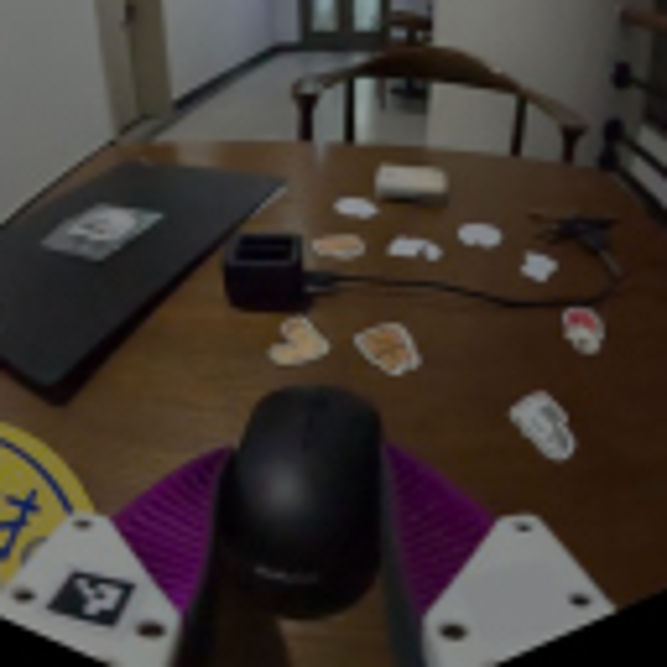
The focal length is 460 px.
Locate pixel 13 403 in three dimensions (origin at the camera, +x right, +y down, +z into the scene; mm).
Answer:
(-192, 48, 224)

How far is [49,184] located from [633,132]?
2723 millimetres

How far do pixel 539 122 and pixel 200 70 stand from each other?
11.528ft

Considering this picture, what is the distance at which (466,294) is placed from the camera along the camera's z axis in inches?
12.32

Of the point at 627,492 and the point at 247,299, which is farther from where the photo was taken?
the point at 247,299

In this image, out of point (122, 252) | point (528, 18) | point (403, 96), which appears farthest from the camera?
point (403, 96)

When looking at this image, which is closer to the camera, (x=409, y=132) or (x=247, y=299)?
(x=247, y=299)

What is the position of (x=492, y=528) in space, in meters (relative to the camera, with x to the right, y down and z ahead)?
(0.040, 0.050, 0.103)

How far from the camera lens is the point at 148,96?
308.4 centimetres

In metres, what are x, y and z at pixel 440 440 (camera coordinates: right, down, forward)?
(0.054, 0.055, 0.223)

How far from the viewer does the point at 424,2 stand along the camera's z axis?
5034 millimetres

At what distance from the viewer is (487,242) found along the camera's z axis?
1.210ft

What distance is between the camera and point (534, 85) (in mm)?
1167

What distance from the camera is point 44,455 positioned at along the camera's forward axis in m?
0.199

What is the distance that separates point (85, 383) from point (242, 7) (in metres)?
5.576

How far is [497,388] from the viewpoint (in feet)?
0.816

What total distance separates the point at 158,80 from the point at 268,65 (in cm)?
259.6

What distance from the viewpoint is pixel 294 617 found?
6.10 inches

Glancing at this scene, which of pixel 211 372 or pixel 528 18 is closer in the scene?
pixel 211 372

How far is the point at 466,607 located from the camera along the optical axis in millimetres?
76

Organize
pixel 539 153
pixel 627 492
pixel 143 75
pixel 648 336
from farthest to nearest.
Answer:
pixel 143 75 > pixel 539 153 > pixel 648 336 > pixel 627 492

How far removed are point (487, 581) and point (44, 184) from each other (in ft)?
8.480

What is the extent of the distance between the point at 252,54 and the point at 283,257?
5876 mm
